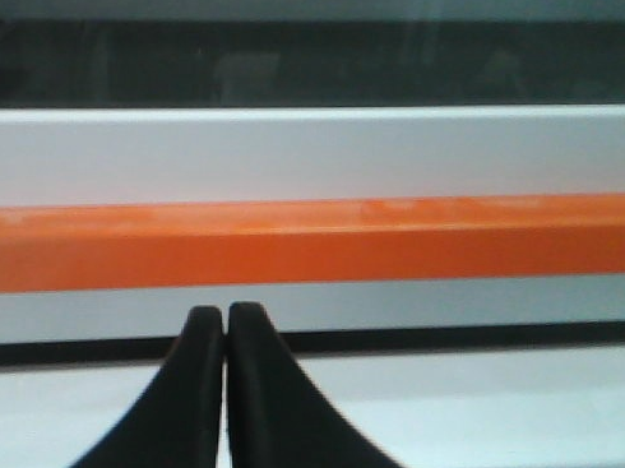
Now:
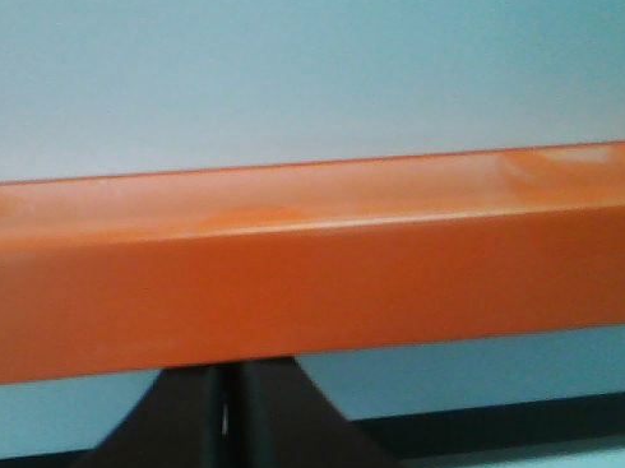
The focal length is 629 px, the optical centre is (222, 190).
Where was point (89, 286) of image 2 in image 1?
[192, 238]
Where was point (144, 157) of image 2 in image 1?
[212, 183]
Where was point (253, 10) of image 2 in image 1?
[264, 126]
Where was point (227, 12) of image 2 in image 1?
[253, 127]
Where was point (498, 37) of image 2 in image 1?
[373, 141]
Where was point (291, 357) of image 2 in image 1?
on the gripper
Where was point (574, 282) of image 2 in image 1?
[390, 251]
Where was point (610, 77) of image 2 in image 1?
[427, 160]
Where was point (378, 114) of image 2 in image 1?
[318, 171]
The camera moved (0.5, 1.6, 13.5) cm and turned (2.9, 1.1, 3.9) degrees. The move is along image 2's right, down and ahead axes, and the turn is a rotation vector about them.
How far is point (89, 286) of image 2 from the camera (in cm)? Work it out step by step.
Same point in image 1: (192, 238)
Lens distortion: small
Without the rotation = (192, 238) rotated by (-2.9, -1.1, -3.9) degrees = (184, 273)
Shift in x = 184 - 89 = 95 px
Pixels from centre = 184 - 222 = -38 px
Depth = (focal length * move right - pixels from centre * move ahead) / shift = (629 * 0.5 - (-38) * 13.5) / 95 = (314.5 - (-513)) / 95 = 827.5 / 95 = 8.7 cm
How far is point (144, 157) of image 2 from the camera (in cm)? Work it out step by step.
Same point in image 1: (212, 183)
Lens distortion: small
Without the rotation = (212, 183) rotated by (-2.9, -1.1, -3.9) degrees = (201, 216)
Shift in y = 216 - 157 = 59 px
Pixels from centre = 216 - 190 = 26 px
Depth = (focal length * move down - pixels from centre * move ahead) / shift = (629 * 1.6 - 26 * 13.5) / 59 = (1006.4 - 351) / 59 = 655.4 / 59 = 11.1 cm
